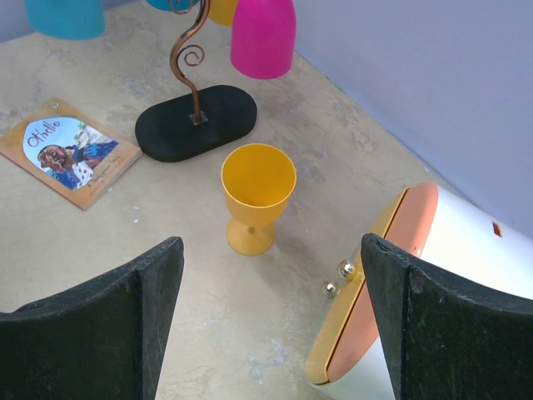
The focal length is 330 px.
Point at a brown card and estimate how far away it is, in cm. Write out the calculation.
Position in the image: (60, 145)
Edges: (45, 183), (90, 117)
Apparent size = √((90 − 45)² + (183 − 117)²) = 80 px
Physical size ≈ 13.5 cm
Depth = focal length × physical size / apparent size = 330 × 13.5 / 80 = 55.7 cm
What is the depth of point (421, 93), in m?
0.568
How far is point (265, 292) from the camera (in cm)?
46.6
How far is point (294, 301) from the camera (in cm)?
46.5
